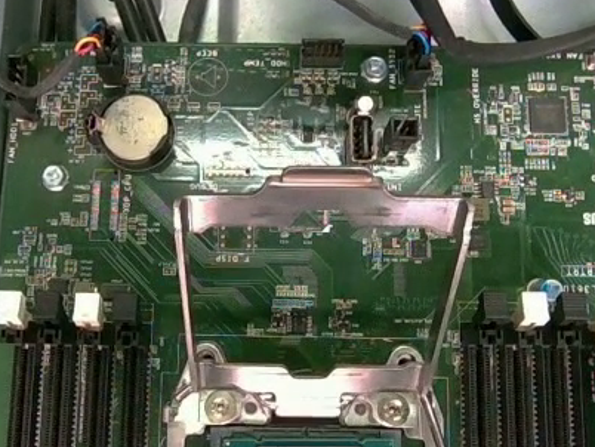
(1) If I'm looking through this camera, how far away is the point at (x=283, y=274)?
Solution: 0.168 meters
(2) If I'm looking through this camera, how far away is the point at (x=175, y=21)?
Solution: 0.203 meters
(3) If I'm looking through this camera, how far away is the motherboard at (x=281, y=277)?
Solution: 0.168 meters
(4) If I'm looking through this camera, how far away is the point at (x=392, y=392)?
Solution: 0.157 meters
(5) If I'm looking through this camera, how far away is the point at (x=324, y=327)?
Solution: 0.165 meters
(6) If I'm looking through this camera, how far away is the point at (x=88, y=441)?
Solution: 0.152 meters
